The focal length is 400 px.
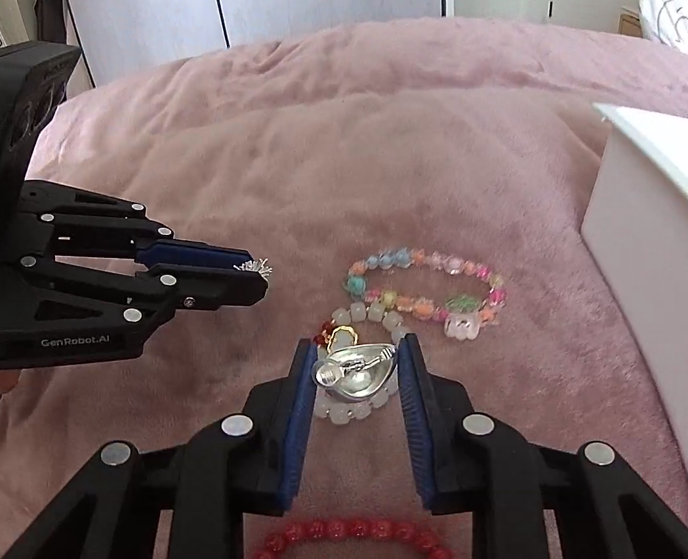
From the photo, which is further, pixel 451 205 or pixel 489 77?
pixel 489 77

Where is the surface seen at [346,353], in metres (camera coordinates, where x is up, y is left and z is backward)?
(-0.024, -0.001, -0.132)

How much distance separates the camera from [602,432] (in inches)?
6.11

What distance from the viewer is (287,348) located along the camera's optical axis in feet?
0.709

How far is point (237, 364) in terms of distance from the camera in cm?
21.2

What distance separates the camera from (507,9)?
1.884 m

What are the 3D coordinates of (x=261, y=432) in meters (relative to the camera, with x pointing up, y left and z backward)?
(-0.032, 0.017, -0.079)

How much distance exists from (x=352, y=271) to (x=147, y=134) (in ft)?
0.977

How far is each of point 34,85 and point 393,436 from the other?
0.673ft

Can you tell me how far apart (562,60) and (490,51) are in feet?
0.348

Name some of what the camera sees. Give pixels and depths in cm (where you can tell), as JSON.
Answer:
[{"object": "colourful bead bracelet", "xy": [425, 291]}, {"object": "silver ingot-shaped charm", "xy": [357, 374], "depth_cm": 12.7}]

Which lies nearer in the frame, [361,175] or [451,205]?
[451,205]

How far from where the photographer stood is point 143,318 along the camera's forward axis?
0.446ft

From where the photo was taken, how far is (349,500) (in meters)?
0.160

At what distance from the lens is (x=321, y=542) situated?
148mm

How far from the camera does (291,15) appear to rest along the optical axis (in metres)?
1.338

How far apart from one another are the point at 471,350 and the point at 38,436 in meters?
0.259

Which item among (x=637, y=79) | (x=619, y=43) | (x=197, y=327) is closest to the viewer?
(x=197, y=327)
